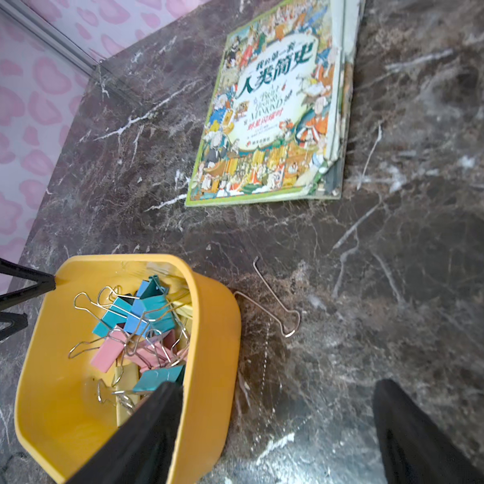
Panning which way, right or left, would carry the clips out of view before it ever reaches the centre? Answer in JSON. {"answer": "right"}
Is it false or true that the clips lies on the side of the picture book opposite the left? Answer in JSON. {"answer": "false"}
After rotating the image 180 degrees, would the clips be shown lower than the picture book? Answer in JSON. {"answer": "no"}
Using the usual image convention with the origin at the top-left corner, which has a greater row index: the clips or the picture book? Answer in JSON. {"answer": "the clips"}
